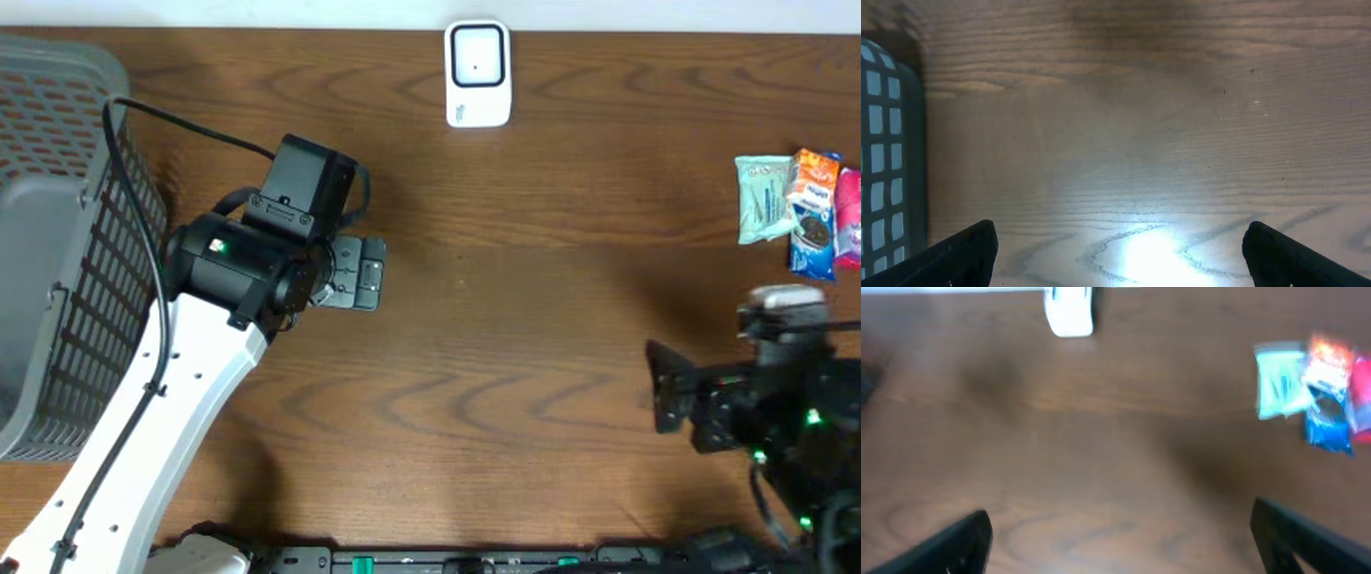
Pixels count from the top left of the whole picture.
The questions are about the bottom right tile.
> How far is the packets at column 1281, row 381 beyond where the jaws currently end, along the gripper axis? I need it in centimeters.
Approx. 33.6 cm.
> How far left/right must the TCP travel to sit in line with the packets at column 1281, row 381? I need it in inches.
I'd say 10.5 in to the right.
